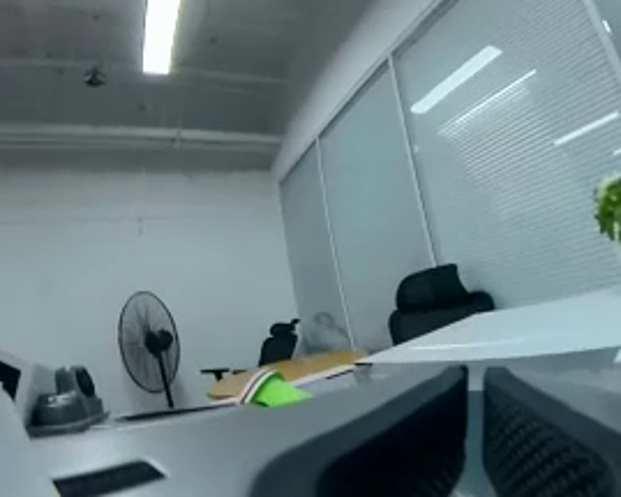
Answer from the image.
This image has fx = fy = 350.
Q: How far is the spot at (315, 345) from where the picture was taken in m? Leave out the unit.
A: 3.30
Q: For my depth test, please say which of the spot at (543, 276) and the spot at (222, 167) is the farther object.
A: spot at (222, 167)
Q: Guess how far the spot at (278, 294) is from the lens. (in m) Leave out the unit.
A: 3.63
